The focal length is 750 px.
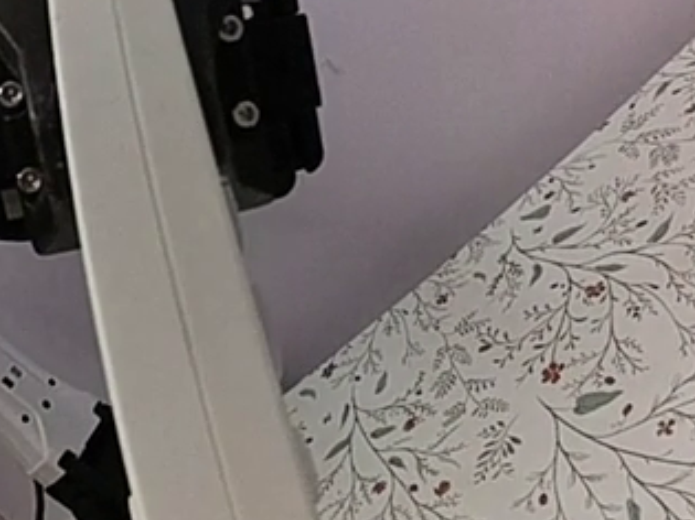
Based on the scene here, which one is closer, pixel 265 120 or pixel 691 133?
pixel 265 120

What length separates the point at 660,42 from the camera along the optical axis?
0.752 metres

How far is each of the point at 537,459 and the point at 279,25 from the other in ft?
1.091

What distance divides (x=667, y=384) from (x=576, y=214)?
234 millimetres

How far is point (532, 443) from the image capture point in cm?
45.0

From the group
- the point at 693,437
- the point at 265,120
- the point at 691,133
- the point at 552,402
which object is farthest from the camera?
the point at 691,133

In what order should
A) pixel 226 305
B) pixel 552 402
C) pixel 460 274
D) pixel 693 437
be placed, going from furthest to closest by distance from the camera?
pixel 460 274, pixel 552 402, pixel 693 437, pixel 226 305

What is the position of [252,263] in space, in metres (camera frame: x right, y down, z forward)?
(-0.090, 0.003, 0.712)

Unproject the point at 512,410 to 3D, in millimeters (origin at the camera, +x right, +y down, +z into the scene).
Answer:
(109, 101, 486)

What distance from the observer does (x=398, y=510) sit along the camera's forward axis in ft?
1.574

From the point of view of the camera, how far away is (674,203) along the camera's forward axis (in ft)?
1.745

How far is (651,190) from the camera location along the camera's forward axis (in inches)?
22.29

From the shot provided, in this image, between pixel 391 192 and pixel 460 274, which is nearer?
pixel 460 274

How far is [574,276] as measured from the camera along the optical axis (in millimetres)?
554

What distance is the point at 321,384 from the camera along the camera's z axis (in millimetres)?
674

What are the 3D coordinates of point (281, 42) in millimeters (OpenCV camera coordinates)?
(-17, -57, 192)

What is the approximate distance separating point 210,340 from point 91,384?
2.232 ft

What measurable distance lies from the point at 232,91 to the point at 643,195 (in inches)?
18.60

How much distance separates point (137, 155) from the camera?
3.68 inches

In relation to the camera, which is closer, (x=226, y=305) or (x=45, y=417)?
(x=226, y=305)

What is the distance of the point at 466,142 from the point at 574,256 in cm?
20.4

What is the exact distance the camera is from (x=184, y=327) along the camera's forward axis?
0.278ft

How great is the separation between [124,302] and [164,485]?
0.072ft
